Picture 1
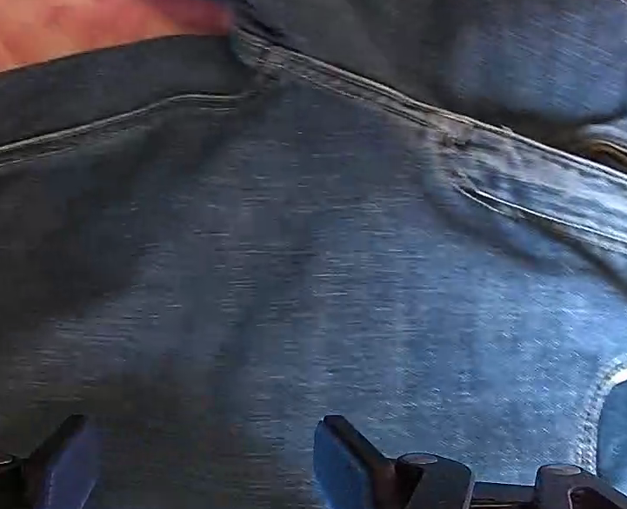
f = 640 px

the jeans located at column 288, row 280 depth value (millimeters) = 245
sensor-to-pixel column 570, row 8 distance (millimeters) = 318
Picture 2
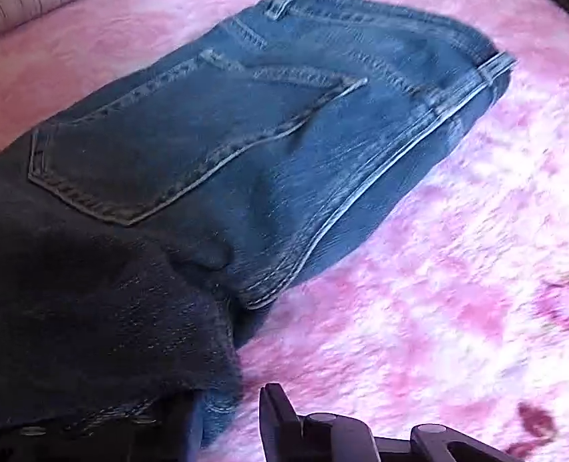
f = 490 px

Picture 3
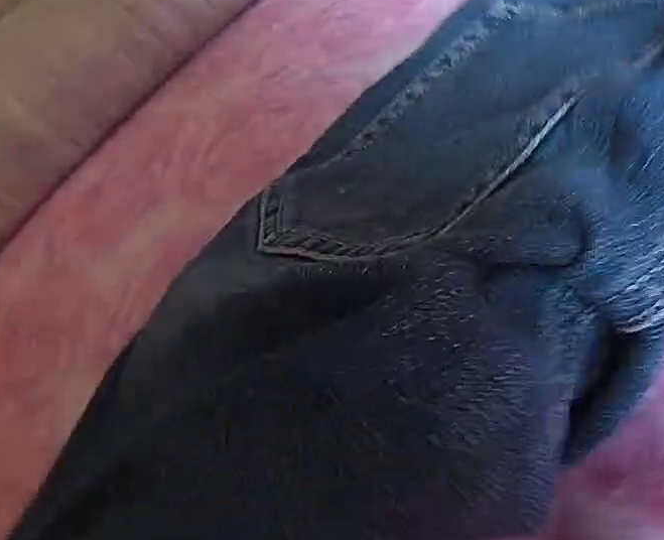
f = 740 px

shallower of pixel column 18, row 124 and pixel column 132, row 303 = pixel column 132, row 303
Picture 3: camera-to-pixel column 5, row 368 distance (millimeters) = 444
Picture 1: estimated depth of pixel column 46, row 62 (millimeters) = 248
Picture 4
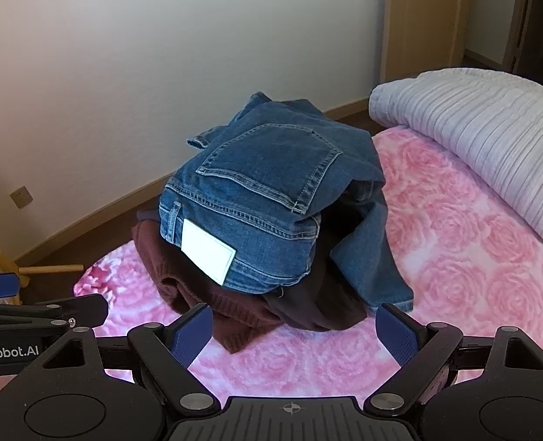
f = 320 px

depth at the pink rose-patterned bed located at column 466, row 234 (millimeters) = 468
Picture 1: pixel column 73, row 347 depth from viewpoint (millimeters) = 219
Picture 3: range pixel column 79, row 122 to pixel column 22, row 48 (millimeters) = 90
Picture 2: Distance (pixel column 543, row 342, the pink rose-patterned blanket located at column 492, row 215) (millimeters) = 74
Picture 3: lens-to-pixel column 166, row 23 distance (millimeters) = 611
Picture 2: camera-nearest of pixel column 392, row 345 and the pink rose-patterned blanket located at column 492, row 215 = pixel column 392, row 345
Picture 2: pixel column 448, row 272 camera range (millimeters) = 206
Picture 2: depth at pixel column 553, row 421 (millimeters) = 151
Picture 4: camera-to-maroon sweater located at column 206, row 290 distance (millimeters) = 417
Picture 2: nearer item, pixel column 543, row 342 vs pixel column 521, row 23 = pixel column 543, row 342
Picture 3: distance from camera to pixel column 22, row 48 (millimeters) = 593
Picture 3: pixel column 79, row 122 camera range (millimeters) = 597
